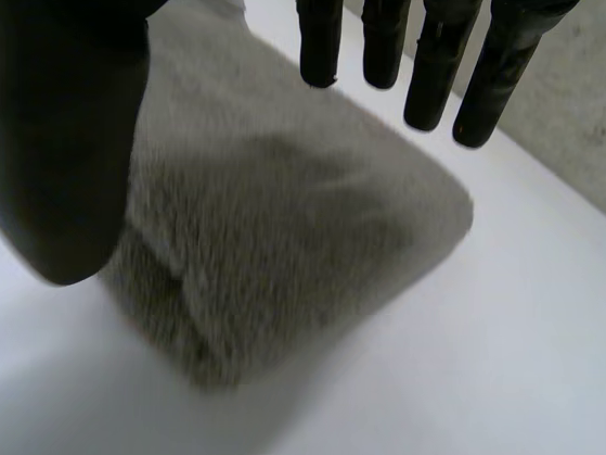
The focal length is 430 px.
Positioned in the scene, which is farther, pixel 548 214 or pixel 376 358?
pixel 548 214

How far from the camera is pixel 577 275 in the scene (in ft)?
1.17

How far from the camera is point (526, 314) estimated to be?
0.880 ft

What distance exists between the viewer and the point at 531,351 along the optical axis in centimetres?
24.5

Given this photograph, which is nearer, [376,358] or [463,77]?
[376,358]

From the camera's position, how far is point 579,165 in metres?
0.59

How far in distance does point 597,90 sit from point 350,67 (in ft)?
1.07

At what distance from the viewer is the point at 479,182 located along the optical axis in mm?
457

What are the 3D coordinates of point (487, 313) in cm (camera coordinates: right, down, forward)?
(10.9, 5.1, 25.2)

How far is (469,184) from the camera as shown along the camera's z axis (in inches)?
17.50

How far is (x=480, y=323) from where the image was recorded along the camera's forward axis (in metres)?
0.24

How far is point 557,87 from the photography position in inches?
22.75

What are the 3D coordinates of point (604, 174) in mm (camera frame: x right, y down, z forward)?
(407, -72, 570)

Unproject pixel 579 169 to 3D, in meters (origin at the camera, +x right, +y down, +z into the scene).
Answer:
(0.384, -0.080, 0.587)

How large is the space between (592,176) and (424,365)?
520 millimetres

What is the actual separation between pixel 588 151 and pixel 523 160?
89 millimetres

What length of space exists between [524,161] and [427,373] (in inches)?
18.51

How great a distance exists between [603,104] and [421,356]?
0.53 metres

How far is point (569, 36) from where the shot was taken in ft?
1.82

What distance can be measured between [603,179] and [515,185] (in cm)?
17.1
